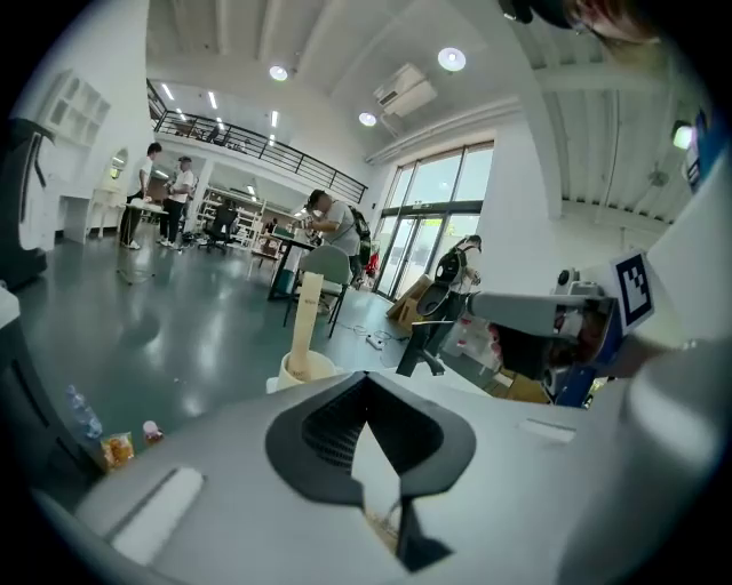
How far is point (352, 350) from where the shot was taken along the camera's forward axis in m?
1.492

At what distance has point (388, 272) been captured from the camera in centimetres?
487.6

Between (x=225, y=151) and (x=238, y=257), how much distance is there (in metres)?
3.523

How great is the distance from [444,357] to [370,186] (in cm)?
625.2

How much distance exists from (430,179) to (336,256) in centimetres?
441.1

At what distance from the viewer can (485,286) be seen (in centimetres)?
242.1

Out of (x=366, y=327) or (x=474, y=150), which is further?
(x=474, y=150)

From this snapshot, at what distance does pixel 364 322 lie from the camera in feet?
7.494

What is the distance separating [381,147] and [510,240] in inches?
236.80

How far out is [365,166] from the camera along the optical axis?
19.398ft

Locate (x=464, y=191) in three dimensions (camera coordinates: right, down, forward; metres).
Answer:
(2.264, -2.154, 3.248)

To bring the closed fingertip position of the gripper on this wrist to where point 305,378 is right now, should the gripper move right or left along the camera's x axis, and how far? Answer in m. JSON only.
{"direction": "left", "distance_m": 0.100}

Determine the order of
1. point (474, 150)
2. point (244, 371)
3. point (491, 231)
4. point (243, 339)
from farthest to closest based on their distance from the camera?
point (474, 150), point (491, 231), point (243, 339), point (244, 371)

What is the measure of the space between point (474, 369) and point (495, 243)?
1969 mm

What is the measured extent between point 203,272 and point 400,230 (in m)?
4.614

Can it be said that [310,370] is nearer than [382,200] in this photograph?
Yes

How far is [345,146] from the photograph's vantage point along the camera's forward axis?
17.428 ft

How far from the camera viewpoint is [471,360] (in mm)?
2176

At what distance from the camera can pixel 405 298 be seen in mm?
2819

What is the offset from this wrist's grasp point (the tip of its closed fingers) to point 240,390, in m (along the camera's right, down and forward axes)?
(-0.622, 0.462, 0.570)

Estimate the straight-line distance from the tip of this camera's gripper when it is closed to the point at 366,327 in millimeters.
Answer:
2105

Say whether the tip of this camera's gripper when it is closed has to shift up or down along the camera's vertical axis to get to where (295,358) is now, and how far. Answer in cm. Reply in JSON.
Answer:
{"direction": "down", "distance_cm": 5.6}

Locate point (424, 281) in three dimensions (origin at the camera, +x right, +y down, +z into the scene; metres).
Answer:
(0.984, -0.093, 2.685)

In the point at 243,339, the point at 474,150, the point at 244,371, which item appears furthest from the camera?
the point at 474,150

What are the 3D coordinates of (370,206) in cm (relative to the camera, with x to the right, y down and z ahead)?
(22.4, -286.7, 574.9)

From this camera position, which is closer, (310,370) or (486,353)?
(310,370)

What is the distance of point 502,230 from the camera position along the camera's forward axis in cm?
228.1
